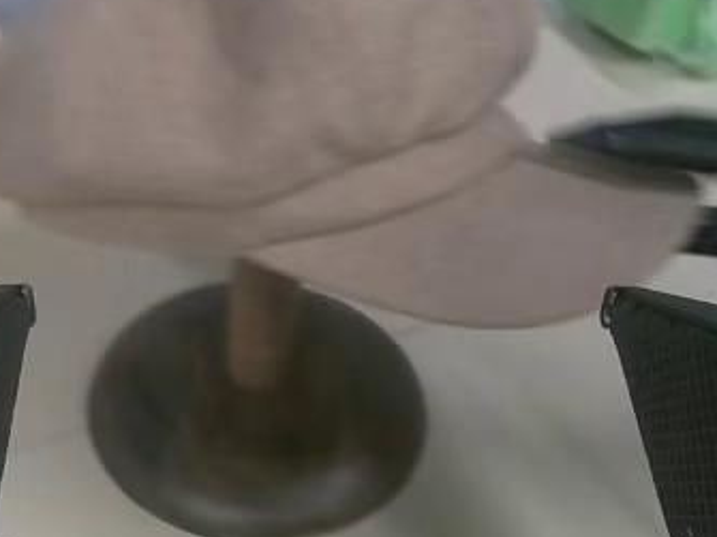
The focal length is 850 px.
How far away does point (x=317, y=84) sit from the point where this was shot?
21.8 centimeters
point (x=645, y=420) further from lens than point (x=99, y=512)
no
Tell me the depth offset from point (x=315, y=82) to point (x=696, y=240).
5.1 centimeters
Distance of the dark wooden hat stand near (x=253, y=413) from the lens?
36.2 centimeters
Distance from camera to point (x=322, y=95): does it exceed 33 centimeters?
no
Please estimate how far the dark wooden hat stand near (x=253, y=413) lies from point (x=645, y=420).
27.5 centimeters
